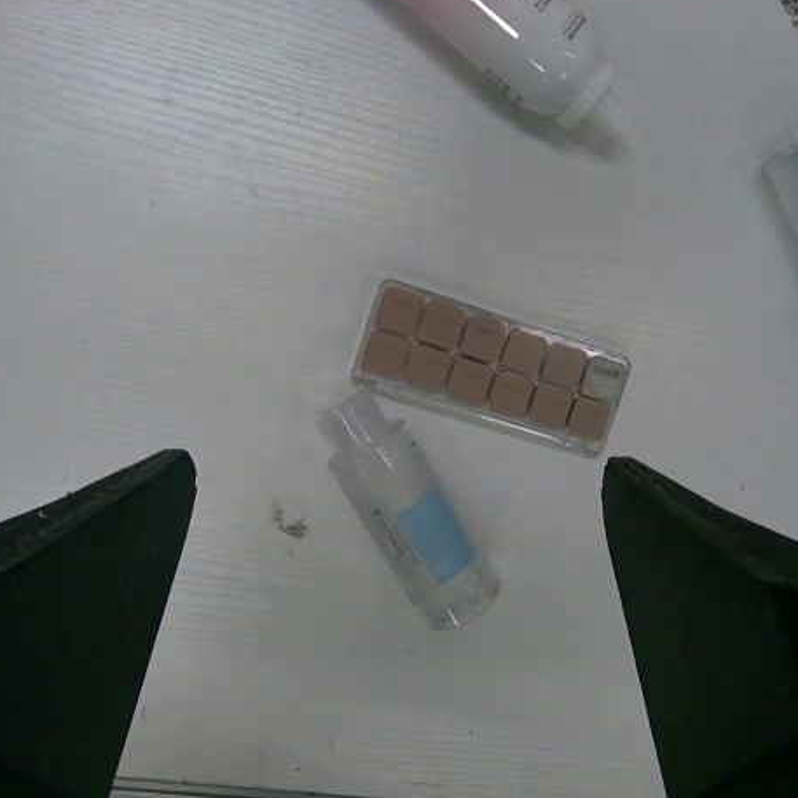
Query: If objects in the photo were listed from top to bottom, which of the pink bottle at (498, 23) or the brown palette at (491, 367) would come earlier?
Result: The pink bottle
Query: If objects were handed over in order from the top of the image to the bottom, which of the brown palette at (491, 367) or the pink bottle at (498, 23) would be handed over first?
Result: The pink bottle
